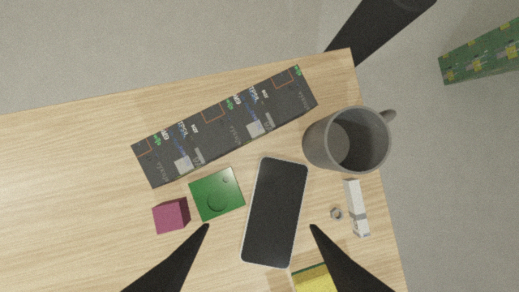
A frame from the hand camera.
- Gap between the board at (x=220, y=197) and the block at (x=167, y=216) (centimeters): 1.0 cm
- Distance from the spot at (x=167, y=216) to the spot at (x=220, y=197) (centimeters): 6.9 cm
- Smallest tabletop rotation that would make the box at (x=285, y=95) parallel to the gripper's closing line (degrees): 28°
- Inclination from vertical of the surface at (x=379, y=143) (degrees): 0°
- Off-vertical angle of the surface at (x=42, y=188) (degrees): 90°
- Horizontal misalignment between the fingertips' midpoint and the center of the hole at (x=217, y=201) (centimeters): 5.0 cm
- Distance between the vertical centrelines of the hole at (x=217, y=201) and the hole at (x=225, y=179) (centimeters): 3.1 cm
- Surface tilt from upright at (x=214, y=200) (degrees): 90°
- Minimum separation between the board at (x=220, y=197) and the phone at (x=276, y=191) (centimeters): 0.5 cm
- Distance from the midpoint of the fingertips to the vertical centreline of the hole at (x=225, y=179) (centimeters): 4.6 cm
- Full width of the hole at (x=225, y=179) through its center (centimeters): 0.9 cm
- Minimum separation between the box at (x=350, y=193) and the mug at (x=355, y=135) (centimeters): 2.0 cm
